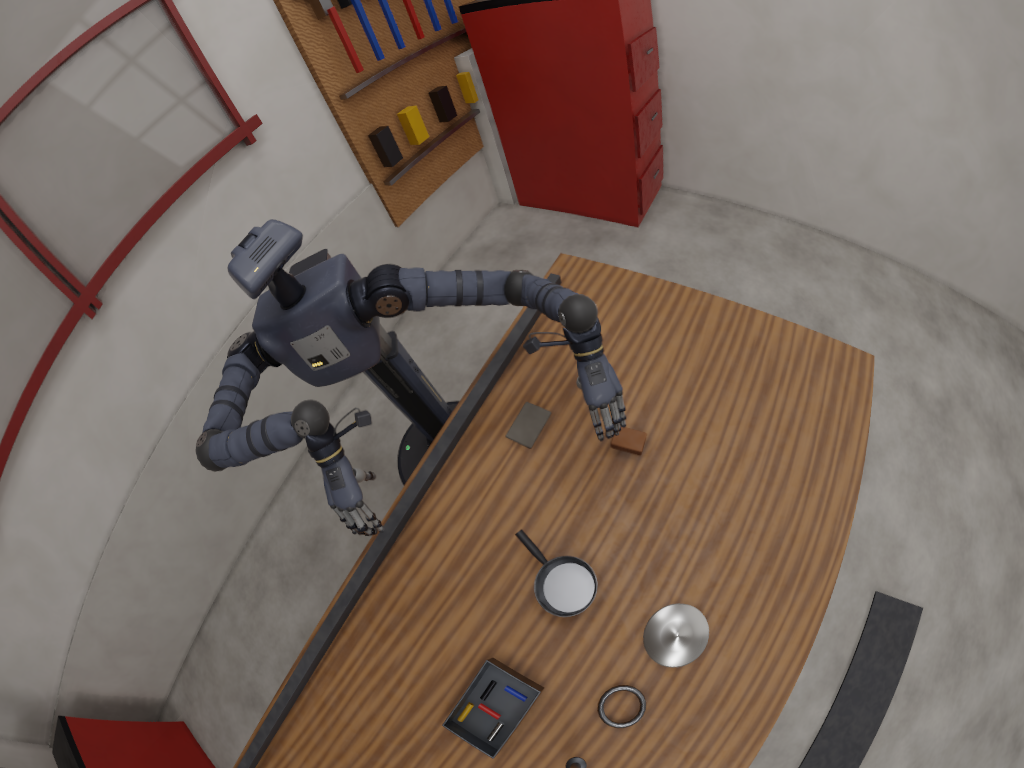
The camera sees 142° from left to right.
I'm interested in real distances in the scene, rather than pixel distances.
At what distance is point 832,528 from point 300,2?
2.92 meters

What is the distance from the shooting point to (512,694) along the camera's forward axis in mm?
821

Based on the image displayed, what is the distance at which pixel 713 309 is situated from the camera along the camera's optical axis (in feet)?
4.17

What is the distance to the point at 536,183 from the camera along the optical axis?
9.269 feet

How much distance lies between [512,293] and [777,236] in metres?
2.47

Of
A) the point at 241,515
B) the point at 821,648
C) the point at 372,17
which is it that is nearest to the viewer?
the point at 821,648

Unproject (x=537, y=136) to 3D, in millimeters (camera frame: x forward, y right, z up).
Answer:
(2437, 172, 1665)

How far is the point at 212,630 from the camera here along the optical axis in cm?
184.0

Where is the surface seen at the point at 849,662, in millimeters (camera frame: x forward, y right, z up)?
(1098, 1506, -1243)

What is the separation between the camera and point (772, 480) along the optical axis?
951 millimetres

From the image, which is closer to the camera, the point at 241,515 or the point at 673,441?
the point at 673,441

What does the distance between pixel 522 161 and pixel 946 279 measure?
339.6 cm

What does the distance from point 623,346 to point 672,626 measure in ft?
2.75

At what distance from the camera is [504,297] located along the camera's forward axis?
3.320 ft

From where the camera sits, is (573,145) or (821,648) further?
(573,145)

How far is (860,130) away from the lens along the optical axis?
5.079 feet

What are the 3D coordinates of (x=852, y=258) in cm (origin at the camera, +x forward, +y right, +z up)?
(213.6, 241.5, 89.0)

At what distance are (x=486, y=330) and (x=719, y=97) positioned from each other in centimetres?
221.3

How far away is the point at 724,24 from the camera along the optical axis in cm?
154.7

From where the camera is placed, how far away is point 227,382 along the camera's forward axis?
2.764 ft

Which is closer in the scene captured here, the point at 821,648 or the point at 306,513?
the point at 821,648

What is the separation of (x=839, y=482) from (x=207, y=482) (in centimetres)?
276.3

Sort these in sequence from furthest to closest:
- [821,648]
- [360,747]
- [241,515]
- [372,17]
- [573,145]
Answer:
[573,145]
[241,515]
[372,17]
[821,648]
[360,747]
